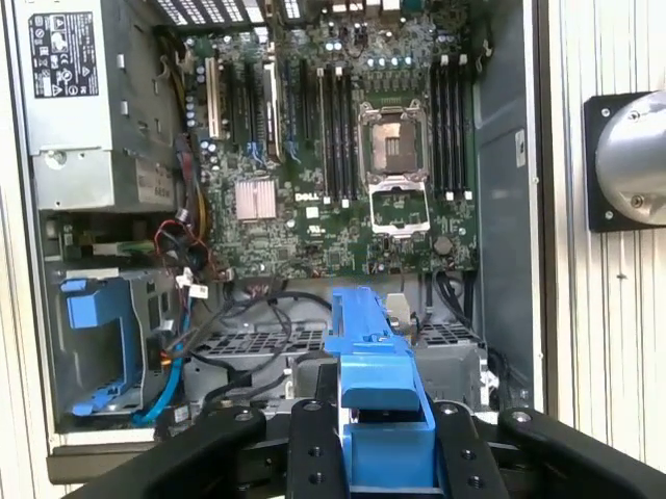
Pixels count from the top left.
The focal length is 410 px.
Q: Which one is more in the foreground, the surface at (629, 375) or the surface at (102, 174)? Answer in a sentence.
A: The surface at (102, 174) is closest.
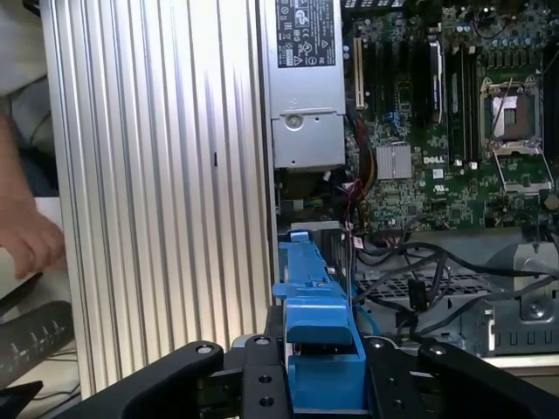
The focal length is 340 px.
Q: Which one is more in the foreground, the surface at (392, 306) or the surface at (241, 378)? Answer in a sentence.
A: The surface at (241, 378) is closest.
